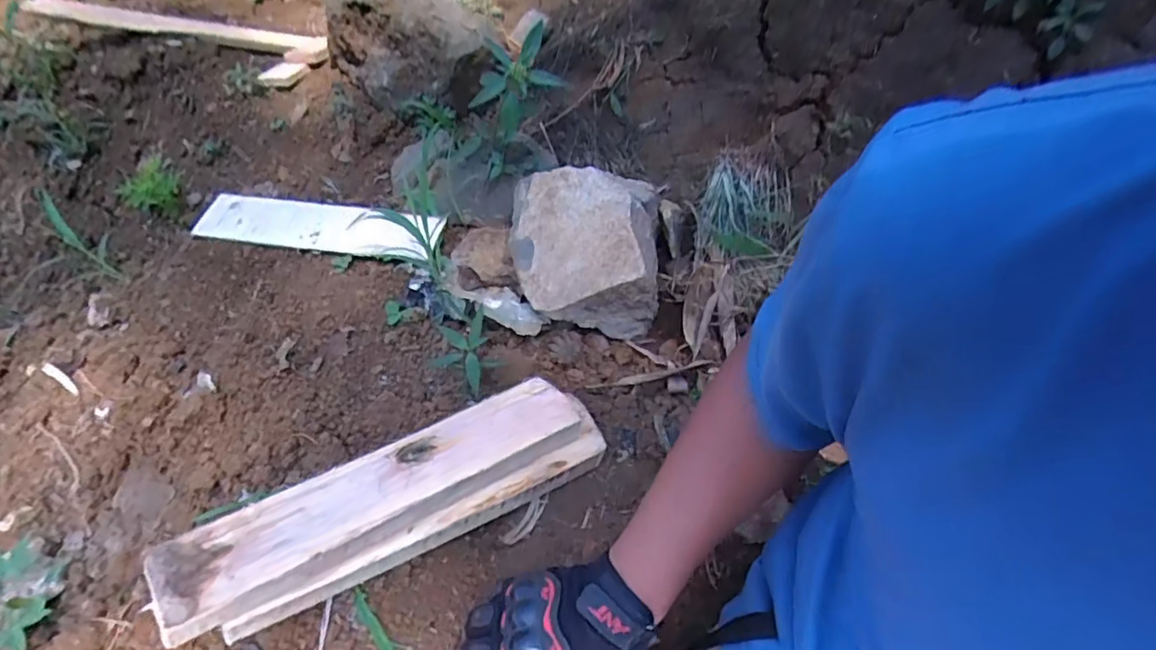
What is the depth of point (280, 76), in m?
1.176
